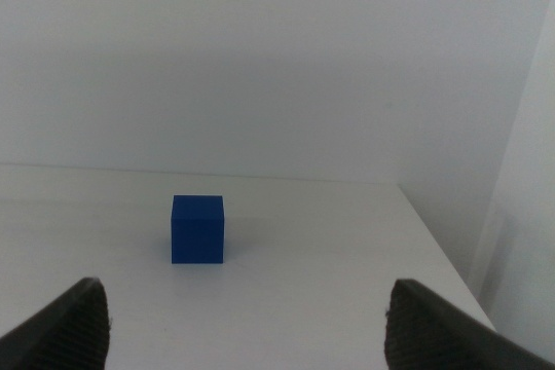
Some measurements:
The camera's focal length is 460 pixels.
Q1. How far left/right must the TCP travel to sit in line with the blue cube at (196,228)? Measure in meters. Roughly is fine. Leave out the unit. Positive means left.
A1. +0.03

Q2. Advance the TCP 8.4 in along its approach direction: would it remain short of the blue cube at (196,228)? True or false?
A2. true

